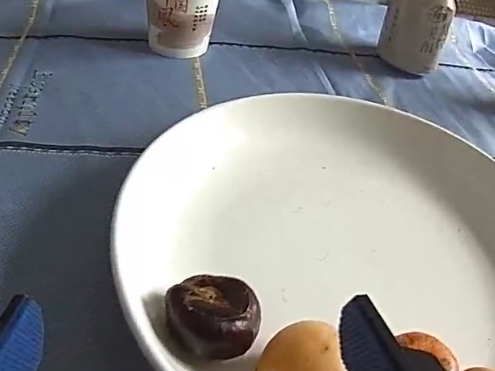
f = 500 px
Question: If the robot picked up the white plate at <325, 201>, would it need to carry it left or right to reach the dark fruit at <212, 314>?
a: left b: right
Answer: a: left

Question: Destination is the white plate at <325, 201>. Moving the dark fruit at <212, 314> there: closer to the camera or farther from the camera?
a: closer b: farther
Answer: b: farther

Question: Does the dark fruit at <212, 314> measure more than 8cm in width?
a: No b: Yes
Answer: a: No

